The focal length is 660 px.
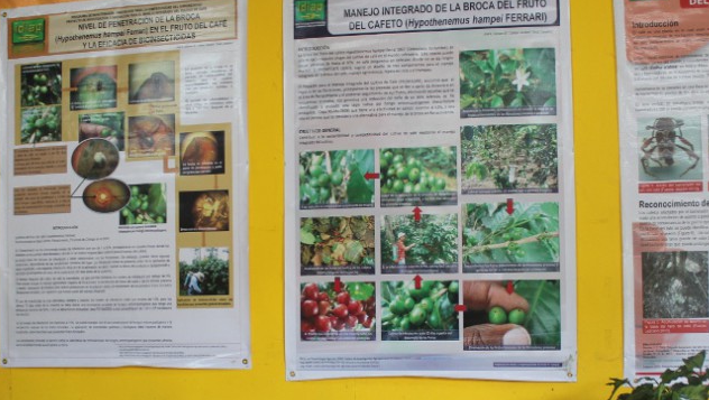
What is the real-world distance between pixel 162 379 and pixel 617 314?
1.53 metres

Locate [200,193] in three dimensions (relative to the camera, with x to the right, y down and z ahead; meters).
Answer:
(-0.54, -0.02, 2.28)

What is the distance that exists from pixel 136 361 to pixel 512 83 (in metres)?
1.59

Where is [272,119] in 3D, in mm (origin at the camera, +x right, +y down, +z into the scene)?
(-284, -278, 2264)

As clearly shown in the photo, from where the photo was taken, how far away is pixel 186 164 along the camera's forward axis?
2283mm

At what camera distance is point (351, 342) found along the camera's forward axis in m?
2.21

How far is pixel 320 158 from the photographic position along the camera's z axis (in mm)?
2233

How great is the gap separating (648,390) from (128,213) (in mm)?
1723

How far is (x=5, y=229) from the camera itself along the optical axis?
7.74 feet

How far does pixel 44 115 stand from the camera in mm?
2354

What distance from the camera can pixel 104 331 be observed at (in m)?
2.29

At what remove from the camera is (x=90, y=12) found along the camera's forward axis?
235 centimetres

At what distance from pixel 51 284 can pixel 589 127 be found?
193 centimetres

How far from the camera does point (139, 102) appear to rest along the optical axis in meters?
2.31

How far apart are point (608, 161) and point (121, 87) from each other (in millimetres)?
1679

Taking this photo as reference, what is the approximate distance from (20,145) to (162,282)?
74 centimetres

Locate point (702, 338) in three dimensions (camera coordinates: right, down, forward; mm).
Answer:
(1085, 433, 2131)

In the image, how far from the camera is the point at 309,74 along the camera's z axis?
2253mm
